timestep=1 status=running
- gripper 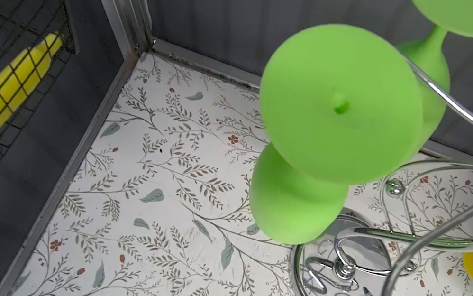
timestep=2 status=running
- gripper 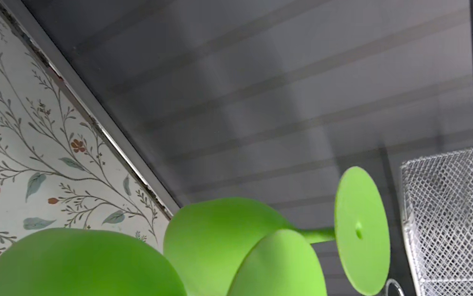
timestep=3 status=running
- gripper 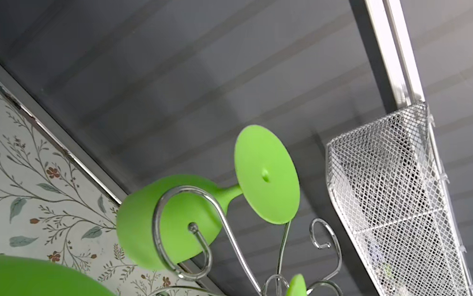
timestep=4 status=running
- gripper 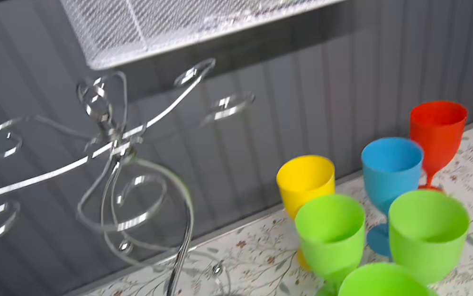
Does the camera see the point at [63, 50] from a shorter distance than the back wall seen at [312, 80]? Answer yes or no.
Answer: Yes.
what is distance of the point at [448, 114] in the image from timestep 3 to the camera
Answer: 15.0 in.
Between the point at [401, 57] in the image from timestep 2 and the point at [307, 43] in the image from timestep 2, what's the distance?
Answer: 3.6 in.
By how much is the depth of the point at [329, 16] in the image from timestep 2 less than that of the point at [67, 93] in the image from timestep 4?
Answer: 8.2 in.
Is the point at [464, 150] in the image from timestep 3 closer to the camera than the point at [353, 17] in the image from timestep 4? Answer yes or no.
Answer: Yes.
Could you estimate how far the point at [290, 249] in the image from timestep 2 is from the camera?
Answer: 4.6 in.
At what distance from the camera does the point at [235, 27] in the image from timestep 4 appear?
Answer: 16.3 in.
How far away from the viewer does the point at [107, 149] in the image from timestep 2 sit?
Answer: 17.9 in.
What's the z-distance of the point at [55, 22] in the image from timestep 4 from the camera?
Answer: 19.2 in.
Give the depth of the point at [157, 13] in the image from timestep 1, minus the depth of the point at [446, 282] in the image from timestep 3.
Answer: 6.0 in.
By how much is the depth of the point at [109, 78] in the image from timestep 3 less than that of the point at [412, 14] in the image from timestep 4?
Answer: 5.1 in.
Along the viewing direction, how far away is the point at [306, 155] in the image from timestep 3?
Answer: 18.2 in.
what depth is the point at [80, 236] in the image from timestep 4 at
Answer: 24.1 in.
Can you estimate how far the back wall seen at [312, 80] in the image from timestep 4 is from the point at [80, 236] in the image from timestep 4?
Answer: 20.0 in.
